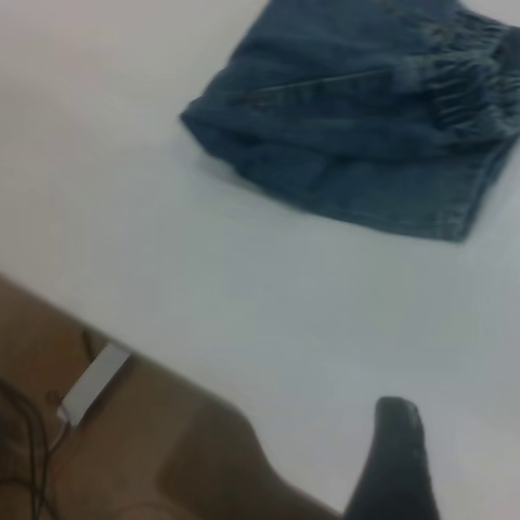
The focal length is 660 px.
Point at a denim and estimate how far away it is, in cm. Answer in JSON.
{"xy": [377, 114], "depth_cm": 54.4}
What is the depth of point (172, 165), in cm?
56.5
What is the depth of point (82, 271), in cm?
52.2
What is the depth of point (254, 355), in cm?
47.0
